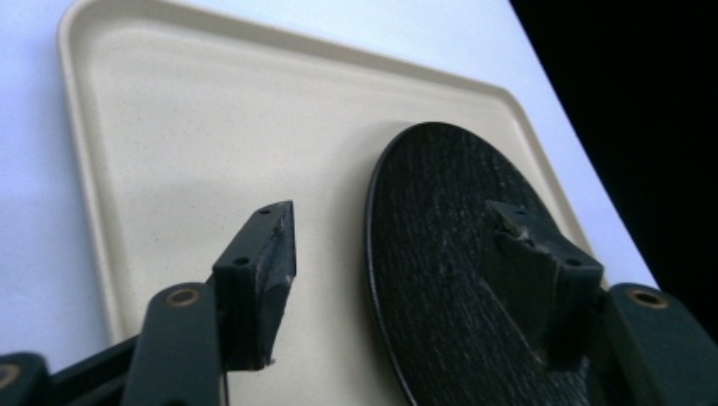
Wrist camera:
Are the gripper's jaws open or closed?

Open

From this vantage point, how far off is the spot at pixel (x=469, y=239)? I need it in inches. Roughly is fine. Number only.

9

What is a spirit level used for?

It is used to check whether a surface is perfectly horizontal or vertical.

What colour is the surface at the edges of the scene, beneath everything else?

Pale bluish white

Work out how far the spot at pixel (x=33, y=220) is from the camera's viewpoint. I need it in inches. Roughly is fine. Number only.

4

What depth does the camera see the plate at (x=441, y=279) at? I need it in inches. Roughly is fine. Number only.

8

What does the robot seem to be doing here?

It seems to be picking up a round black object from a cream tray, or putting it down there.

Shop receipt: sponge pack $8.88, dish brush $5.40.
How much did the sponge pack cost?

$8.88

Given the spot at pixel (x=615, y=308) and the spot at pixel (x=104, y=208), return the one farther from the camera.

spot at pixel (x=104, y=208)

